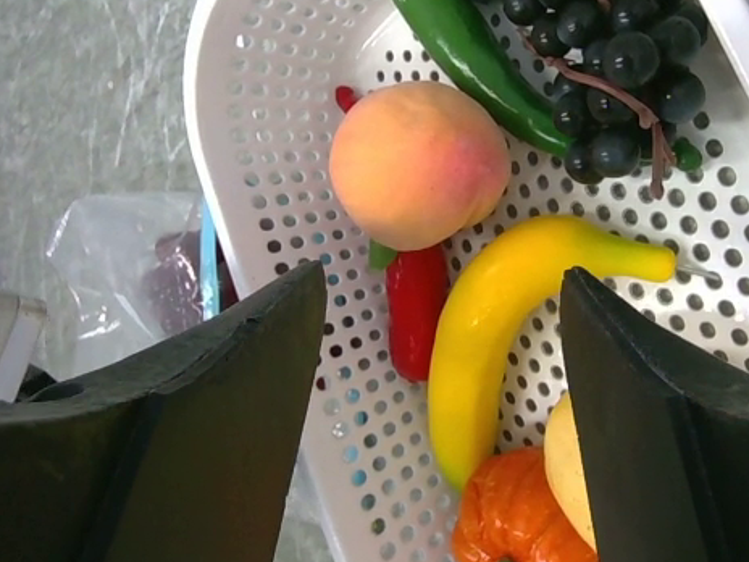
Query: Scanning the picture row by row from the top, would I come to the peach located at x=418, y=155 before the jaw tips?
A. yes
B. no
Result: A
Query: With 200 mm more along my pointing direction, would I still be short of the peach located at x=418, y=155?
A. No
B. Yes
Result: A
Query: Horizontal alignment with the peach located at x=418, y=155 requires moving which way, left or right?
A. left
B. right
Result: A
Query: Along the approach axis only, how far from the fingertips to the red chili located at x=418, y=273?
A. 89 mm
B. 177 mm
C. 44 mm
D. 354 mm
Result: A
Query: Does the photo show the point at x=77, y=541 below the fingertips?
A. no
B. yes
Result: B
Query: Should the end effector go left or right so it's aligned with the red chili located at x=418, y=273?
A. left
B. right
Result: A
